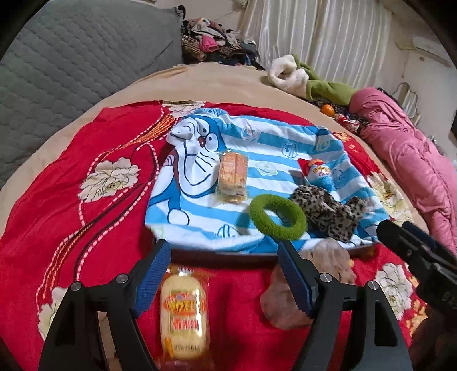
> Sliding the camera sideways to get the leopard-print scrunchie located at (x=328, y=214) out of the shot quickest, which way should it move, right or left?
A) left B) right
A
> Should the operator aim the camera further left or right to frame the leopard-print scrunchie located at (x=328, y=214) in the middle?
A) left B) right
B
